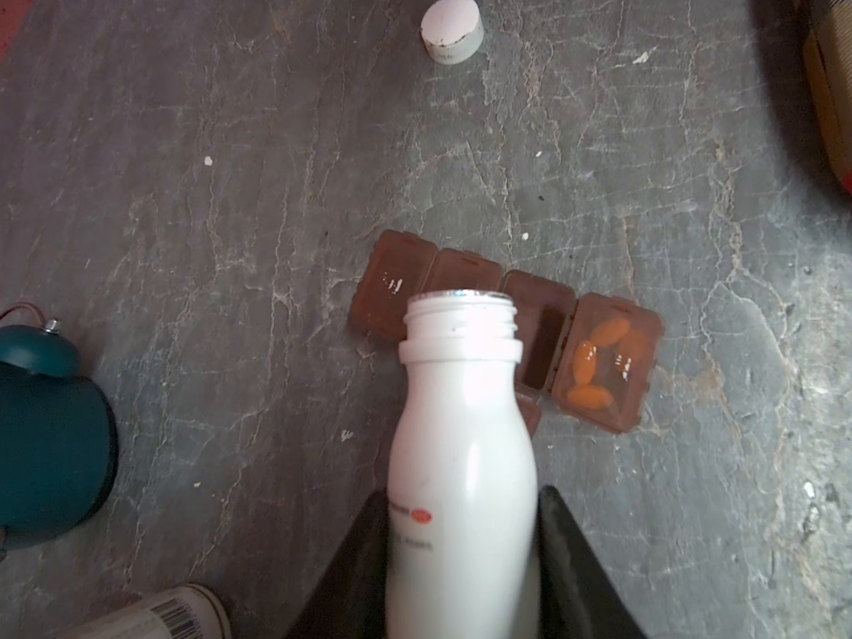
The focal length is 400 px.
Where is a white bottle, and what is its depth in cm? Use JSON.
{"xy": [460, 474], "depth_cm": 7.8}
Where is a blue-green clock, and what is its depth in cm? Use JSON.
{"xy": [5, 425], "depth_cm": 16.8}
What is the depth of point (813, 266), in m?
0.144
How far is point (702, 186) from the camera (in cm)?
16.2
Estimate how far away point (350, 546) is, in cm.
7.6
